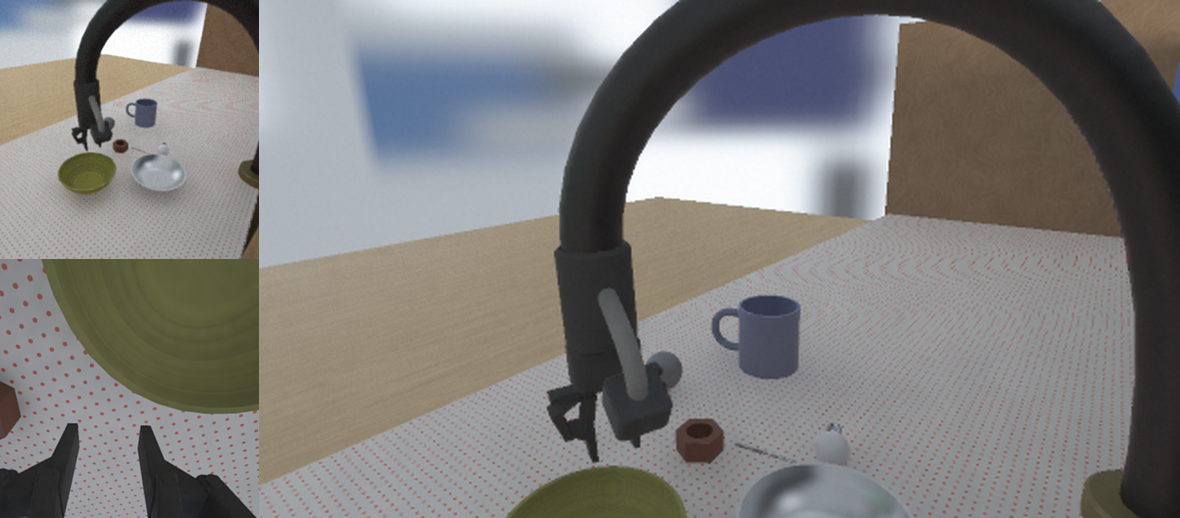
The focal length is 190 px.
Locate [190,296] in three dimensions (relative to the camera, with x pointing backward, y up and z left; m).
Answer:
(-0.090, 0.043, -0.027)

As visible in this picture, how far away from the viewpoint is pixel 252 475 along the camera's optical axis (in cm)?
16.0

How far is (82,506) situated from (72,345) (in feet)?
0.51

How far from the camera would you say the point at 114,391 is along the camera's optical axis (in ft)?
0.38

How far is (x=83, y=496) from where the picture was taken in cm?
16.8

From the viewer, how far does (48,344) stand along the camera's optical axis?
100mm

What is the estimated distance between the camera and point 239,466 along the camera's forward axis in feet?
0.51

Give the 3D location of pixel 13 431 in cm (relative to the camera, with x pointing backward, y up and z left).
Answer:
(-12.9, -3.1, 8.4)

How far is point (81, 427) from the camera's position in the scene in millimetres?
129

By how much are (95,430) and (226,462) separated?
0.341 feet

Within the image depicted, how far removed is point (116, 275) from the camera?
7.7 cm

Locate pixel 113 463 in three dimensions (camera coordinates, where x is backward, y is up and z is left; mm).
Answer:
(-148, -59, 14)

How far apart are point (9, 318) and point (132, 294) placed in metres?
0.06

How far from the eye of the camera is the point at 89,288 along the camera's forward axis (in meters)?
0.07

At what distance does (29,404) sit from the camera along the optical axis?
0.387ft
